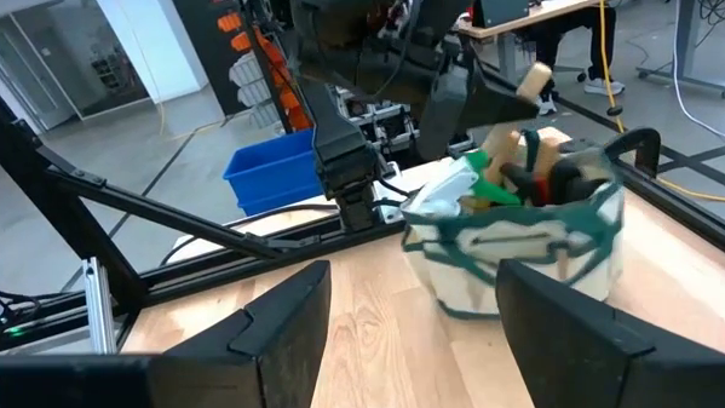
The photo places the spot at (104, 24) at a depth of 494 centimeters.
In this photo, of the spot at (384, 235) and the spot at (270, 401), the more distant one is the spot at (384, 235).
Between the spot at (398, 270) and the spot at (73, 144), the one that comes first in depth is the spot at (398, 270).
